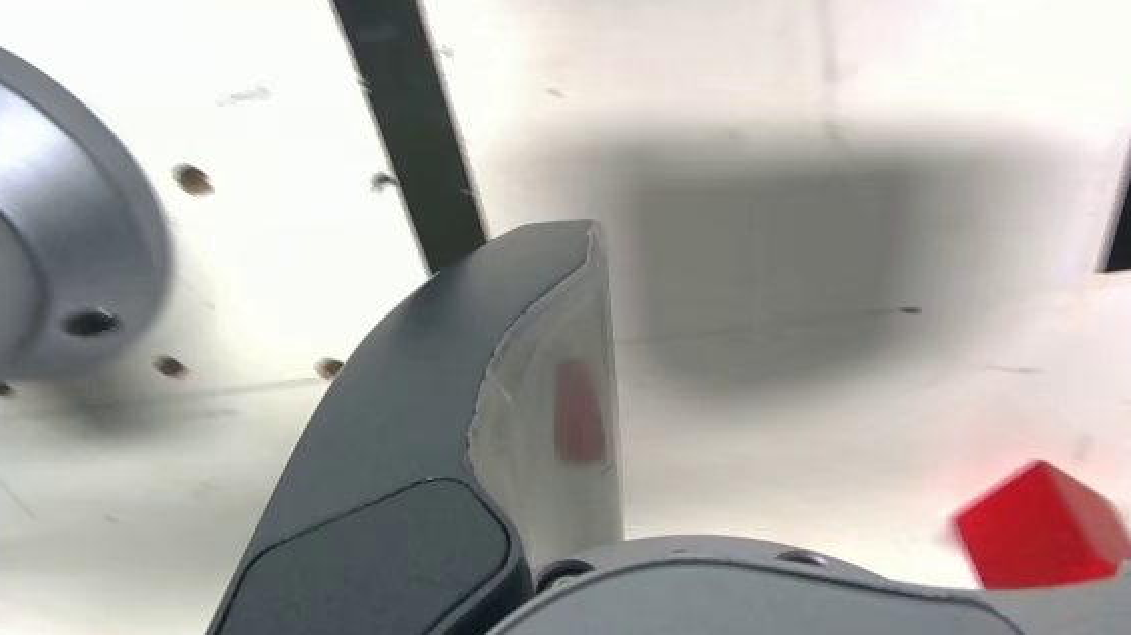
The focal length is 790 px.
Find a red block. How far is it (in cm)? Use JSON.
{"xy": [1041, 525], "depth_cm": 25.8}
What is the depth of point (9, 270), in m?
0.187
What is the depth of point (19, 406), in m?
0.252
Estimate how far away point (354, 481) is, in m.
0.077
